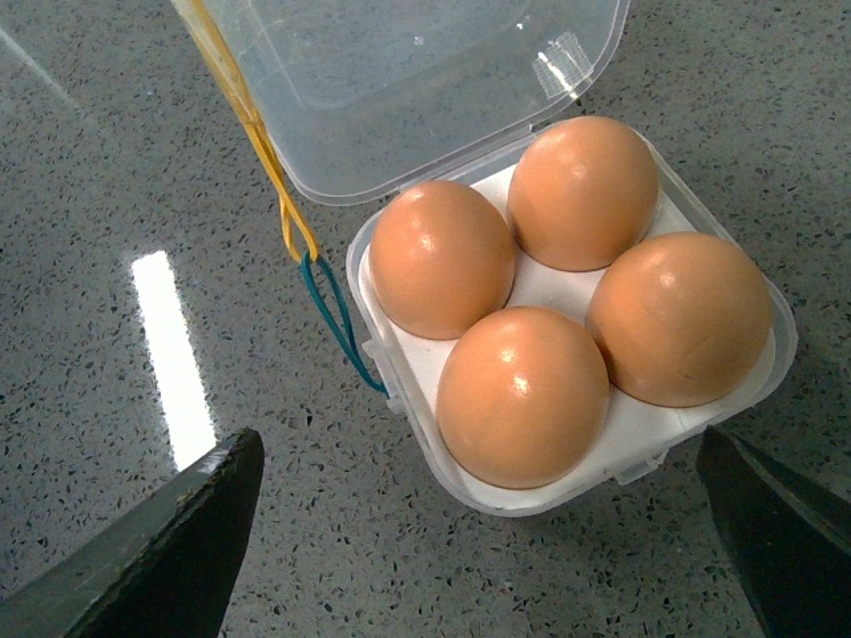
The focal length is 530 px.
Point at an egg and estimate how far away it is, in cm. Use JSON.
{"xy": [523, 395], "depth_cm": 11.8}
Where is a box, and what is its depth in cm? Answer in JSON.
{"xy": [644, 439], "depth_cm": 13.4}
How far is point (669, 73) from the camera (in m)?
0.221
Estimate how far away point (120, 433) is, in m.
0.195
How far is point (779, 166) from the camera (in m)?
0.195
